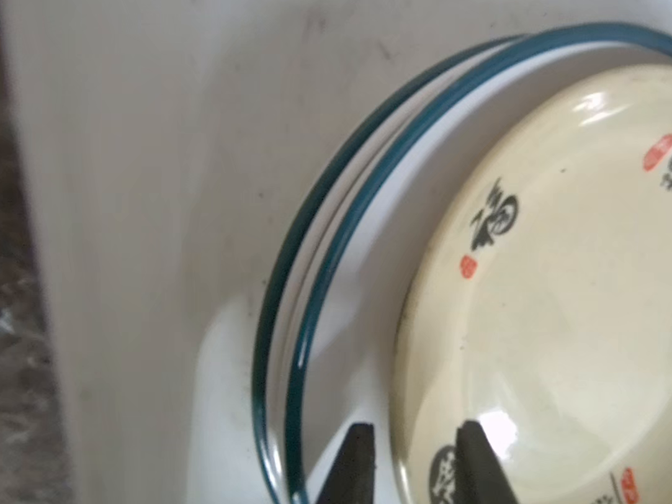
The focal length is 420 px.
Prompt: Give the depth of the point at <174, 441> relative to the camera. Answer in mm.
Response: 136 mm

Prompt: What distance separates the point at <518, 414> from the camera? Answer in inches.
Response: 5.1 in

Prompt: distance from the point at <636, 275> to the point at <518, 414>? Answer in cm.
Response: 5.9 cm

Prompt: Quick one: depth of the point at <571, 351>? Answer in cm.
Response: 12.8 cm

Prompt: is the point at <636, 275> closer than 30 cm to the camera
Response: yes

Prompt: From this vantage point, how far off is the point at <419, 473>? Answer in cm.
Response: 10.7 cm

